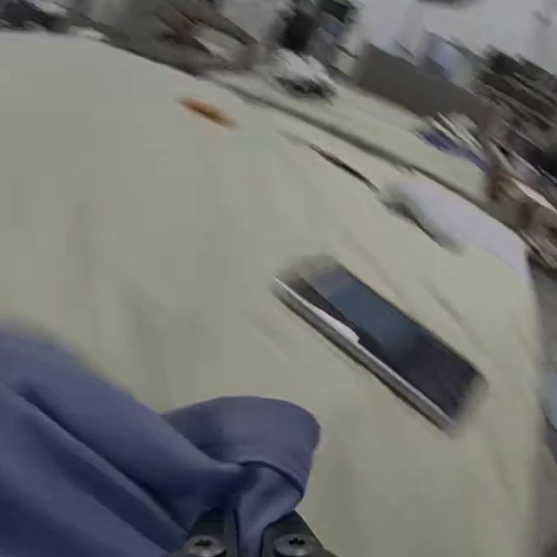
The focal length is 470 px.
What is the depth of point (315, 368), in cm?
25.3
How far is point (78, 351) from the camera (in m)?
0.206
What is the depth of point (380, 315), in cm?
30.4
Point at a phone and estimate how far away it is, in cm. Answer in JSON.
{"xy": [324, 293], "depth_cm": 30.4}
